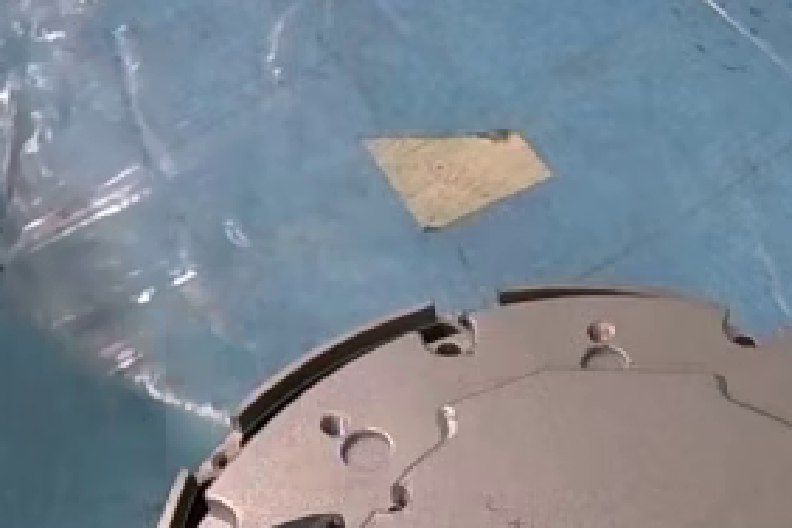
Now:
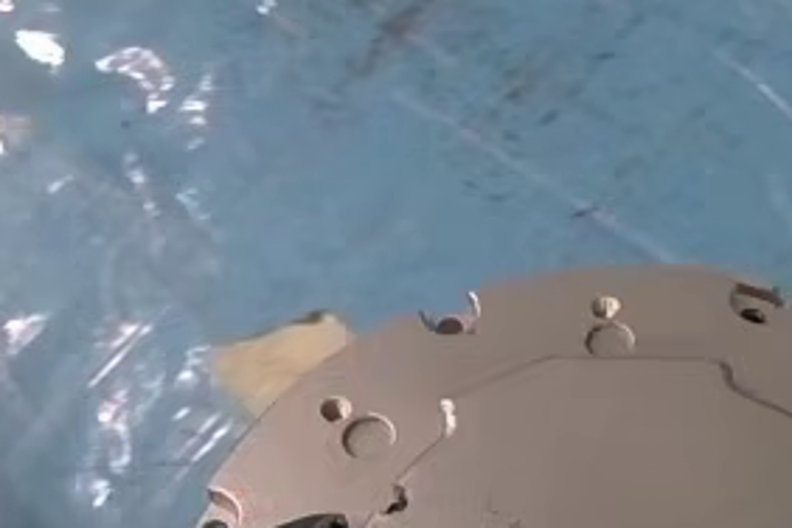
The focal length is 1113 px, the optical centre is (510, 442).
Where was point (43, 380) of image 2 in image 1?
[178, 123]
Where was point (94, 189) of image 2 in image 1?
out of view
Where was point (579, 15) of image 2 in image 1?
out of view
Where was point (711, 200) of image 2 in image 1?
out of view
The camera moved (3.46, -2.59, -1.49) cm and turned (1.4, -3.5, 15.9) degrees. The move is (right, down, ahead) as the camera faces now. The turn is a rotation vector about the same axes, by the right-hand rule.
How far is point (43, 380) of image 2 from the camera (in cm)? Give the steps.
Same point in image 1: (178, 123)
Lens distortion: small
Without the rotation = (178, 123) rotated by (-1.4, 3.5, -15.9) degrees = (183, 249)
Disparity in x = 183 - 43 = 140 px
Pixels from centre = 183 - 510 = -327 px
Depth = (focal length * move right - pixels from centre * move ahead) / disparity = (1113 * 3.46 - (-327) * (-1.49)) / 140 = (3850.98 - 487.23) / 140 = 3363.75 / 140 = 24.0 cm
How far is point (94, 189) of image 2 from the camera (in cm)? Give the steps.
Same point in image 1: out of view, so can't triangulate
Estimated depth: about 26.6 cm
